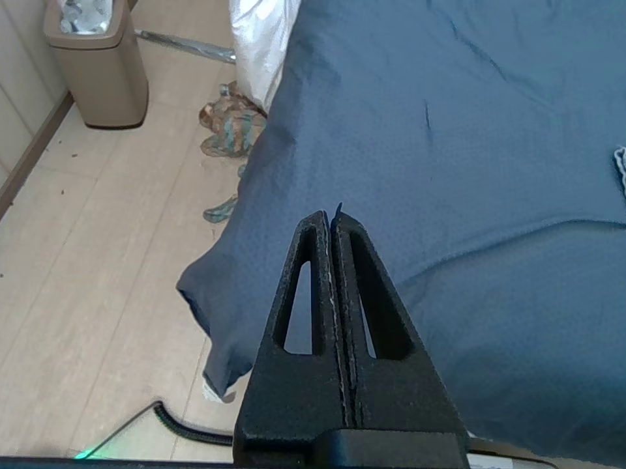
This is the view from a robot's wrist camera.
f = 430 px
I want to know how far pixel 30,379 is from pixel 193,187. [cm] 67.4 centimeters
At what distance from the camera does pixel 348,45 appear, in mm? 595 millimeters
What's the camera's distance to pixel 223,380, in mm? 561 millimeters
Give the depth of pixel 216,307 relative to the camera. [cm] 49.9 centimeters
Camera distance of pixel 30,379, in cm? 100.8 centimeters
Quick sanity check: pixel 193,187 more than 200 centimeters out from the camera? no
